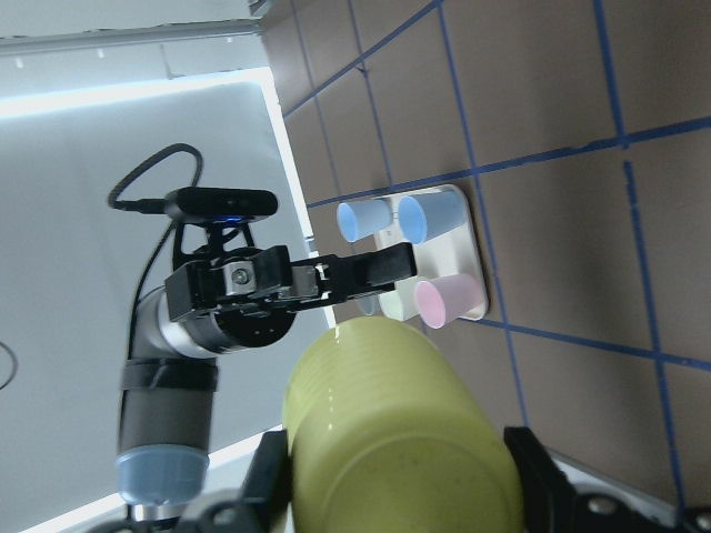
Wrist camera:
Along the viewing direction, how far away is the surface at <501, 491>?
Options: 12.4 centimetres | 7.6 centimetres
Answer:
12.4 centimetres
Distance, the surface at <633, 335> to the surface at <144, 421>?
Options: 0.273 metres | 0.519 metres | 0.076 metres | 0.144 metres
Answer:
0.519 metres
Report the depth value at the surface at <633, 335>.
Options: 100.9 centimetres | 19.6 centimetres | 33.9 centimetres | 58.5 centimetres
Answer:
58.5 centimetres
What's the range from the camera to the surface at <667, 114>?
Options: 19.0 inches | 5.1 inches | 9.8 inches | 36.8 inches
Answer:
19.0 inches
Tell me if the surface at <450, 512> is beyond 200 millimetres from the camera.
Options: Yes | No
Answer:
No
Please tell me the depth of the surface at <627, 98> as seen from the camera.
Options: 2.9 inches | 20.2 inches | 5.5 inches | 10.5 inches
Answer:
20.2 inches
